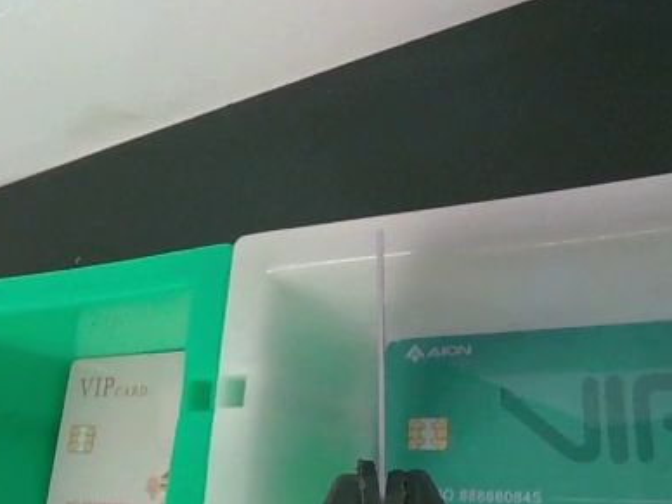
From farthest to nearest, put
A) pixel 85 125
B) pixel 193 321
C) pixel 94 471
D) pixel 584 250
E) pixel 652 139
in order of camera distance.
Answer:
1. pixel 85 125
2. pixel 94 471
3. pixel 652 139
4. pixel 193 321
5. pixel 584 250

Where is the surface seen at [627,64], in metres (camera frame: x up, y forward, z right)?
(0.058, 0.207, 0.090)

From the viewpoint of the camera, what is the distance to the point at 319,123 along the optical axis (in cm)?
25.9

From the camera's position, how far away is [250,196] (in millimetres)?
261

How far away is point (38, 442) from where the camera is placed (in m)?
0.228

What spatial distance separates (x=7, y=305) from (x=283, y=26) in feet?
0.453

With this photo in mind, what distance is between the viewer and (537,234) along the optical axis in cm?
12.5

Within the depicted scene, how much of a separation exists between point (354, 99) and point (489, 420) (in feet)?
0.445

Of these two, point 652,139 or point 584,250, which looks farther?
point 652,139

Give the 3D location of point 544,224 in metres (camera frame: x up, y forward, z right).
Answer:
(0.005, 0.124, 0.039)

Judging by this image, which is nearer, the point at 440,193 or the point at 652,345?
the point at 652,345

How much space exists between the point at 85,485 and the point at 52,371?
4.1 cm

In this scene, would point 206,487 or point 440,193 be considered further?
point 440,193

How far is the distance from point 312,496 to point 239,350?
37mm

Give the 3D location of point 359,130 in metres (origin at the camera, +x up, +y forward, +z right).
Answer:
(0.044, 0.248, 0.009)

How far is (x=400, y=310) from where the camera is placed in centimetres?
16.5

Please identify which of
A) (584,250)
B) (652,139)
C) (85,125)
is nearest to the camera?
(584,250)

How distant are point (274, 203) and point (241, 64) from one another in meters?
0.061

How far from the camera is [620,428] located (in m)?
0.155

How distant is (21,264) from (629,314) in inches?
10.53

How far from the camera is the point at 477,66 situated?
9.28 inches

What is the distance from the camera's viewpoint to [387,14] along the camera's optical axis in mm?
247

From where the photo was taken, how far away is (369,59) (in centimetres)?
26.1
